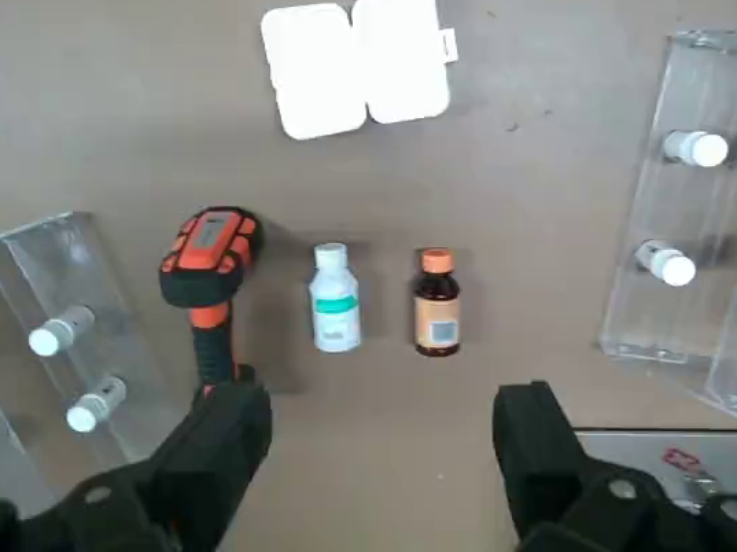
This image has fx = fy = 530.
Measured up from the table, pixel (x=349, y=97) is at 18 mm.
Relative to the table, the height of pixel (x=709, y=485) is 89 mm.
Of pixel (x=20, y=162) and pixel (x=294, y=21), pixel (x=20, y=162) is lower.
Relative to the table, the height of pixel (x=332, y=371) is 0 mm.
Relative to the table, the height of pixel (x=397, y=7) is 26 mm.
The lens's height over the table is 505 mm.
